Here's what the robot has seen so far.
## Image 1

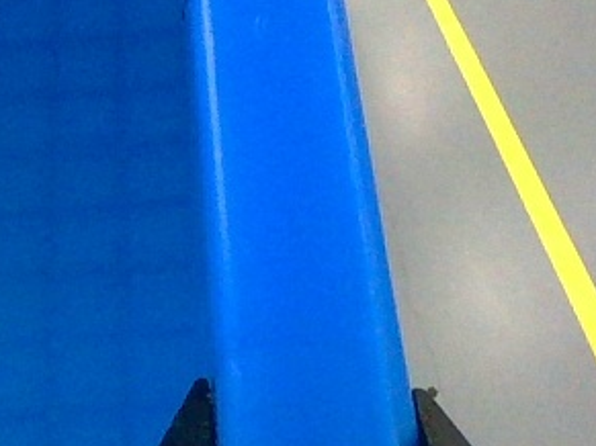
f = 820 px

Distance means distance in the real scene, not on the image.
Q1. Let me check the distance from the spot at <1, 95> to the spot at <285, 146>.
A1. 20.3 cm

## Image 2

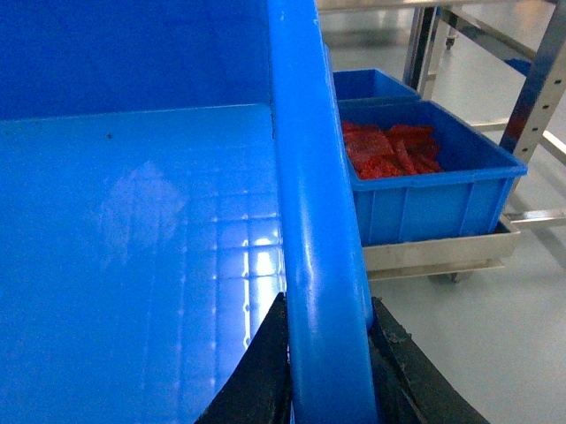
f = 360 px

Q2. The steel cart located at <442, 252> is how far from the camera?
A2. 82.4 cm

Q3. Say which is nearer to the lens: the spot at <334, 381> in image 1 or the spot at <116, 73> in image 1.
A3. The spot at <334, 381> in image 1

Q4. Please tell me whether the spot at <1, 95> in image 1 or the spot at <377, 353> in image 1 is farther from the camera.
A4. The spot at <1, 95> in image 1

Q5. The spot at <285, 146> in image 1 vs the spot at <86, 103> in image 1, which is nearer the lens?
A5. The spot at <285, 146> in image 1

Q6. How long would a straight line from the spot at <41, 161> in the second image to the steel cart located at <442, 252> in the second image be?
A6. 78.7 cm

